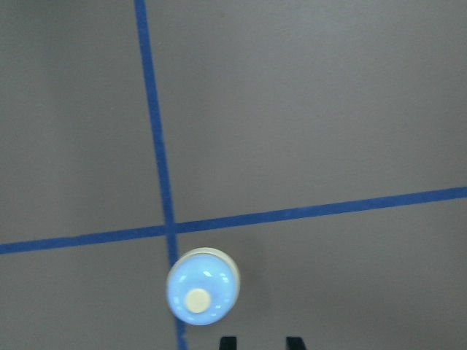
Judging by the image, how wide do you think the light-blue bell is?
=> approx. 6.3 centimetres
what is distance of the light-blue bell to the camera
=> approx. 27.9 centimetres
